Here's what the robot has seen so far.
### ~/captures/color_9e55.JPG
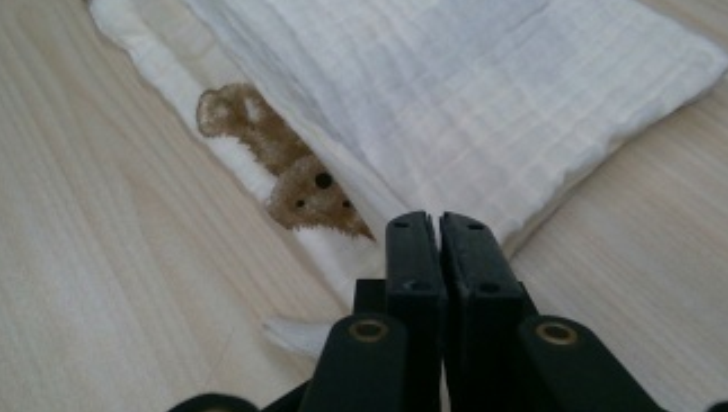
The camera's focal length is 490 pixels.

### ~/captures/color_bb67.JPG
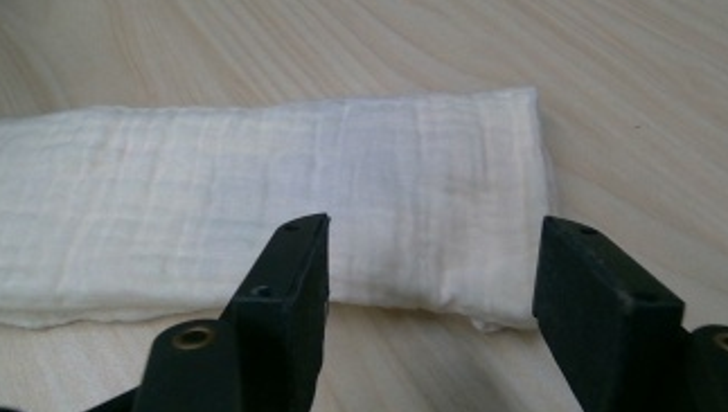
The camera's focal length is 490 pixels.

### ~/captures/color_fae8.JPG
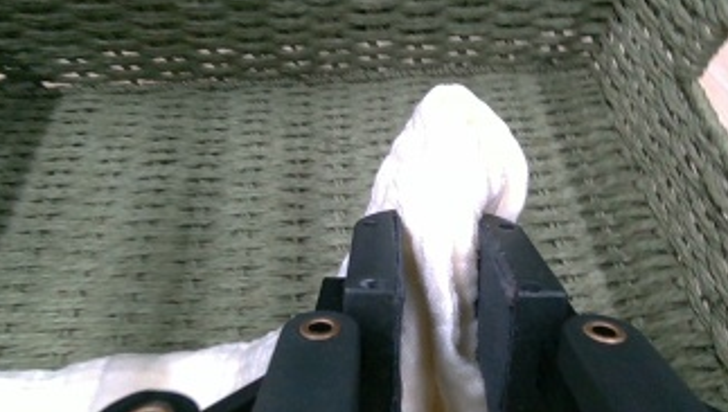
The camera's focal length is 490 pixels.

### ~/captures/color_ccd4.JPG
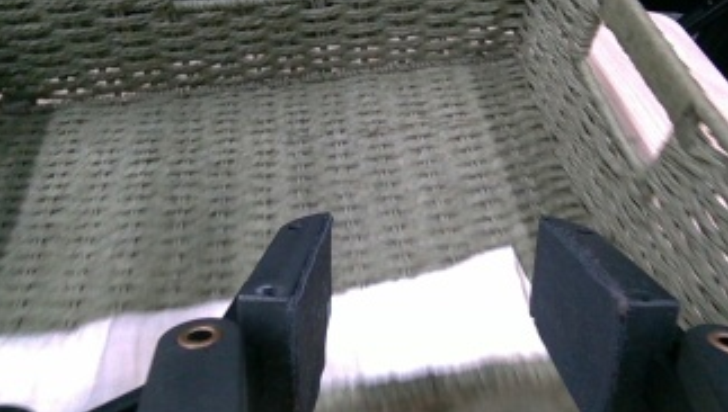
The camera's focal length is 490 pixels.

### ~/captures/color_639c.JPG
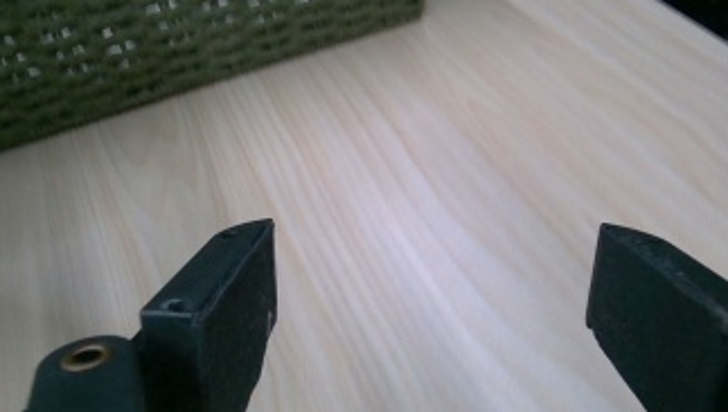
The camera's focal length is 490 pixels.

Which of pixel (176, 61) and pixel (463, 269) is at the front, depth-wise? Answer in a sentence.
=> Pixel (463, 269) is the nearer one.
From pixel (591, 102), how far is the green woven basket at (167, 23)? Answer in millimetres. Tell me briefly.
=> Around 243 mm, point to point.
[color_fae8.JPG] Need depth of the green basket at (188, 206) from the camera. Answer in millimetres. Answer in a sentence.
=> I'd estimate 262 mm.
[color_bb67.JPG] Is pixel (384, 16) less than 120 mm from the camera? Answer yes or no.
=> No.
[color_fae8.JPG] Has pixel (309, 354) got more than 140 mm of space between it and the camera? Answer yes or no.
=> No.
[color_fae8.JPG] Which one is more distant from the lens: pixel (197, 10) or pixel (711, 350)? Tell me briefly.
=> Probably pixel (197, 10).
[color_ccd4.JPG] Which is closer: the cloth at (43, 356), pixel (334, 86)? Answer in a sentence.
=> The cloth at (43, 356) is closer to the camera.
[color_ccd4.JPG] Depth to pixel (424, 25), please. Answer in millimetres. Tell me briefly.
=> Approximately 341 mm.
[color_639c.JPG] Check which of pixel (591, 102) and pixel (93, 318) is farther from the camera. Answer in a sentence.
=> The farther one is pixel (591, 102).
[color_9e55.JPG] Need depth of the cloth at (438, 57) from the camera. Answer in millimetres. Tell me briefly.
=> Somewhere near 170 mm.
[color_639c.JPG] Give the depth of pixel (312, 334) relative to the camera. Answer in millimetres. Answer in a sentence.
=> That's 207 mm.
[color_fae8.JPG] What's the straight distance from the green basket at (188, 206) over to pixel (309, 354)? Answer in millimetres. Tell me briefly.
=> Roughly 219 mm.
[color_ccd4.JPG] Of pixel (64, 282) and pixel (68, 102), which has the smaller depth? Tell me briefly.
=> Pixel (64, 282), I think.
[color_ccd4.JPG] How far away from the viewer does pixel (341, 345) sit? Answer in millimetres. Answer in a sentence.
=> The depth is 249 mm.
